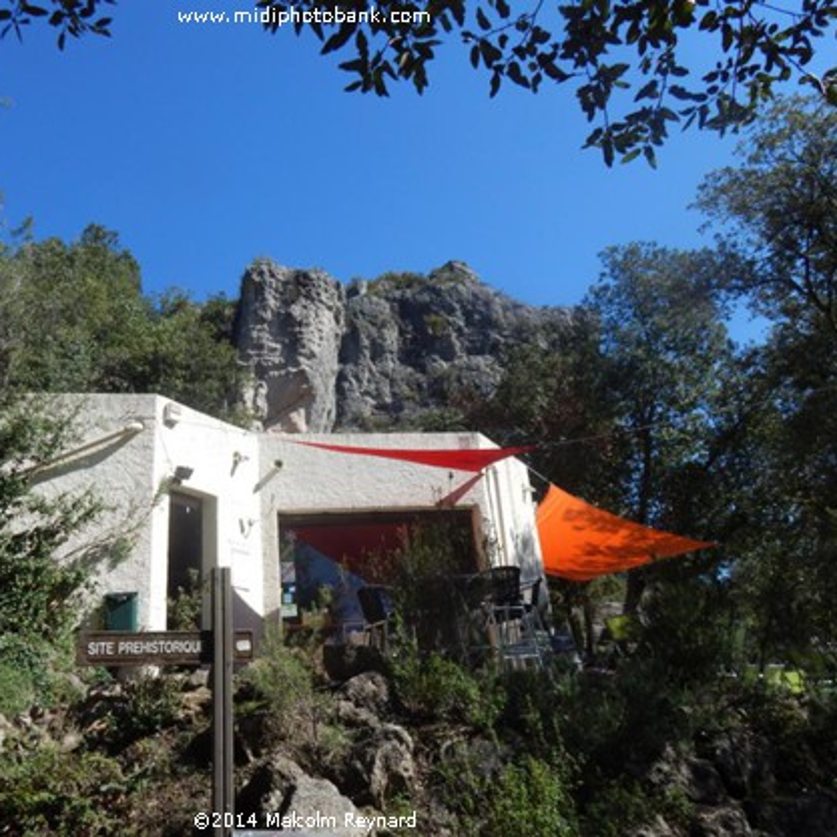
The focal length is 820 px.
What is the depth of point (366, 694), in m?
5.55
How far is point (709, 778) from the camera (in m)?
4.94
